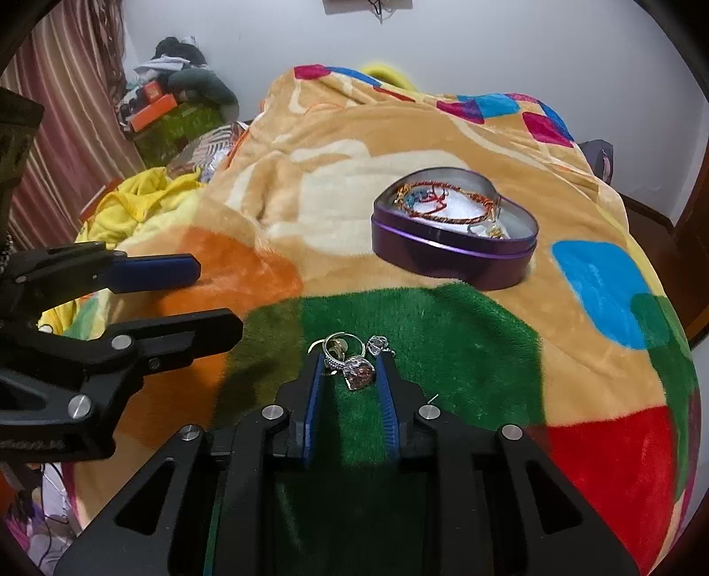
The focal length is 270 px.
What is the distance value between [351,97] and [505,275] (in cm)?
53.1

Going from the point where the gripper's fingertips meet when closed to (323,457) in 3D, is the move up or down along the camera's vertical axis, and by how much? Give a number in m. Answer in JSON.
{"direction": "down", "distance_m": 0.031}

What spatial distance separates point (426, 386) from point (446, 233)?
0.250ft

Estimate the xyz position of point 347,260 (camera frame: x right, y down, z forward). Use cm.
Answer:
(0.1, -2.0, 16.8)

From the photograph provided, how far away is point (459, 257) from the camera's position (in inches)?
5.30

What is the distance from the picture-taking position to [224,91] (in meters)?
1.197

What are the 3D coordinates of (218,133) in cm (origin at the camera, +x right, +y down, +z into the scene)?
(-51.4, -65.0, 88.9)

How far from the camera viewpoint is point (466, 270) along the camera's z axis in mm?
138

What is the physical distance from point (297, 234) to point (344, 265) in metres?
0.050

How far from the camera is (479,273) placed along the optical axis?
0.136 meters

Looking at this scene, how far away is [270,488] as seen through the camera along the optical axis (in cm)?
5.5

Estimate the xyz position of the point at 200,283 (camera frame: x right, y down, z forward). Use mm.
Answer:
(-83, -6, 143)

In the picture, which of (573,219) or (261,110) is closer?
(573,219)

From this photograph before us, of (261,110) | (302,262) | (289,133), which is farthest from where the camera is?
(261,110)

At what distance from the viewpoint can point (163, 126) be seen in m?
1.044

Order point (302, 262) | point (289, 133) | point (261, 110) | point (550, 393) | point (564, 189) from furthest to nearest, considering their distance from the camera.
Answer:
point (261, 110)
point (289, 133)
point (564, 189)
point (302, 262)
point (550, 393)

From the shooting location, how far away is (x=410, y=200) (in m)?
0.176

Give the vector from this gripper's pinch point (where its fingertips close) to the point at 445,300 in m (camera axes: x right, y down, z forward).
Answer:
(0.052, -0.033, 0.009)

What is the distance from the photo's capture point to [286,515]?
0.079 m

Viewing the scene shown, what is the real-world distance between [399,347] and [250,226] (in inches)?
5.35

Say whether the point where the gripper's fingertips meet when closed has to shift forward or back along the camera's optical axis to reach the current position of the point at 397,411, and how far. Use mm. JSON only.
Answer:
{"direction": "back", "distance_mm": 50}

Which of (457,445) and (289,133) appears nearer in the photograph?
(457,445)

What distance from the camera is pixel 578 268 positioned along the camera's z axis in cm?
14.0

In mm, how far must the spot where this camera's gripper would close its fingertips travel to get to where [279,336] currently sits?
38

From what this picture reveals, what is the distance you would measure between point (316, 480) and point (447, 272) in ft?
0.402

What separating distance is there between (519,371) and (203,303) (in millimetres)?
162
